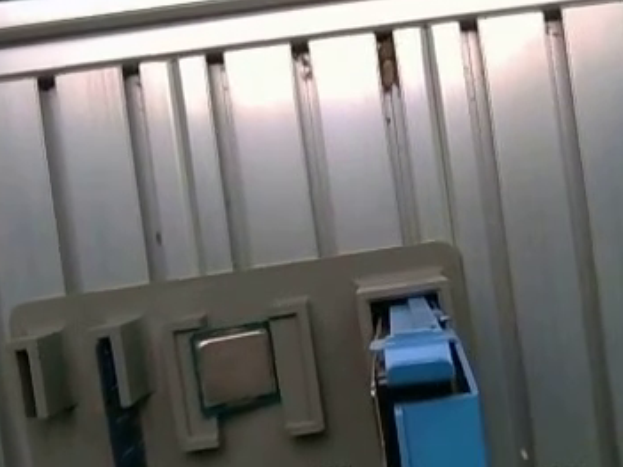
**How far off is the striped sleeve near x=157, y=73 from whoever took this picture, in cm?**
This photo doesn't show any striped sleeve.

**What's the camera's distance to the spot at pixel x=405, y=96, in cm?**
~32.7 cm

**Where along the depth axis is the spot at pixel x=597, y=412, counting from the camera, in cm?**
~32.0 cm

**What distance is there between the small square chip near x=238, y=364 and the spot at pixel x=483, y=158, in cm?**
~14.7 cm

